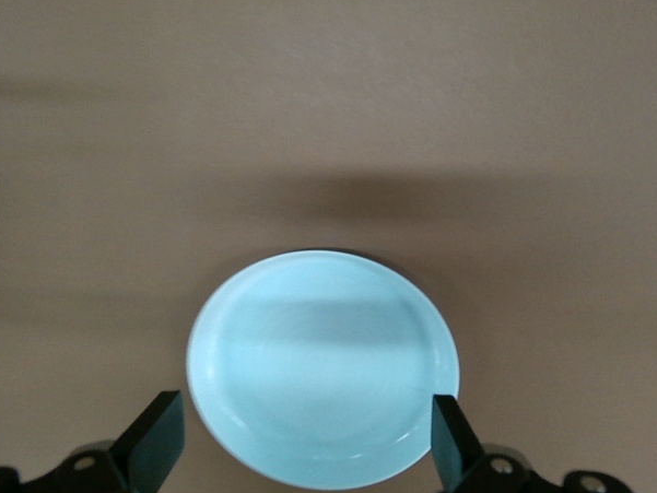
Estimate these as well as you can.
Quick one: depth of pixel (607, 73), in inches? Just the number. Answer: 9.3
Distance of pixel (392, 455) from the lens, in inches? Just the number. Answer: 12.0
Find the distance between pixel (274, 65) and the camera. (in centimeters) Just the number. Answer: 25.3
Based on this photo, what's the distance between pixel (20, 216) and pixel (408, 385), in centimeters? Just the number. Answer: 29.5
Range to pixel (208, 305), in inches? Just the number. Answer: 11.5
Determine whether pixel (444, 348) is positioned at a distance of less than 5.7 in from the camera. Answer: nope
